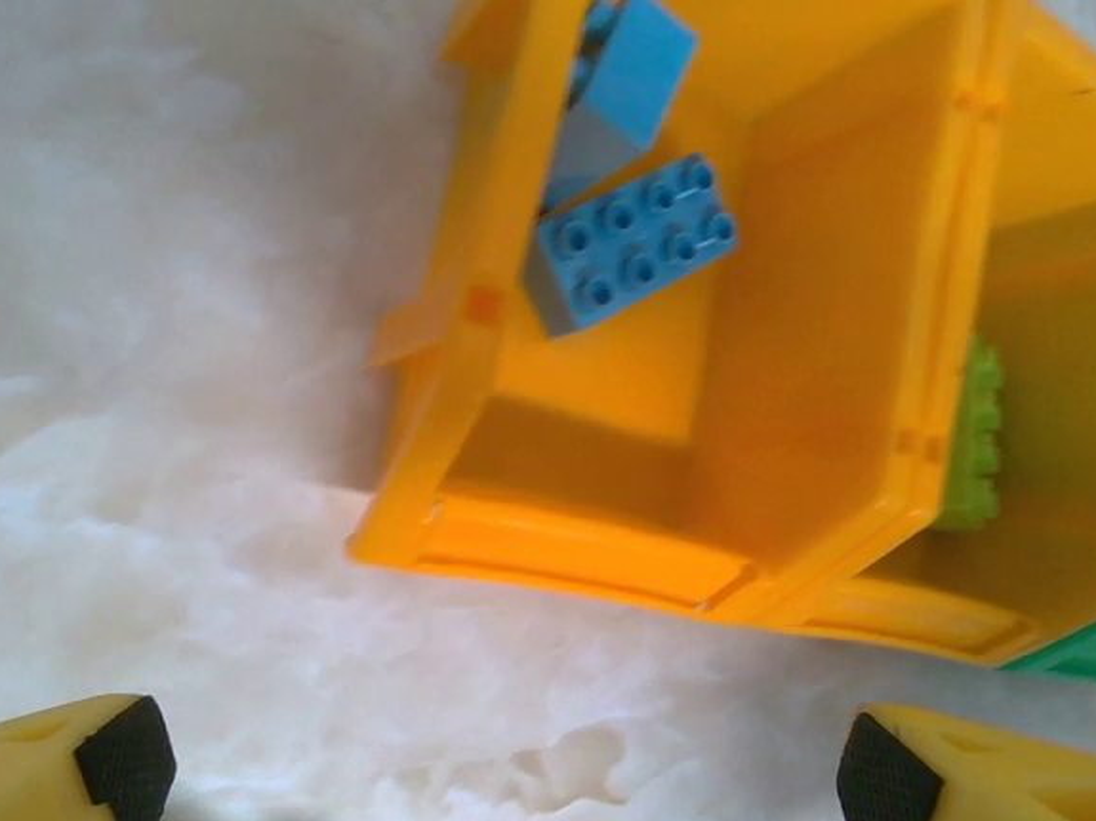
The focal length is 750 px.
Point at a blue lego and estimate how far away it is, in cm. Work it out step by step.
Position in the image: (637, 239)
Edge pixels: (605, 195), (649, 294)
Apparent size = √((649 − 605)² + (294 − 195)²) = 108 px
Real size ≈ 3.0 cm
Distance = focal length × real size ÷ apparent size = 750 × 3.0 ÷ 108 = 20.8 cm
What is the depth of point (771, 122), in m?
0.242
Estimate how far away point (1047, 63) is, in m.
0.204
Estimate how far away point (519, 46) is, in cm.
14.2
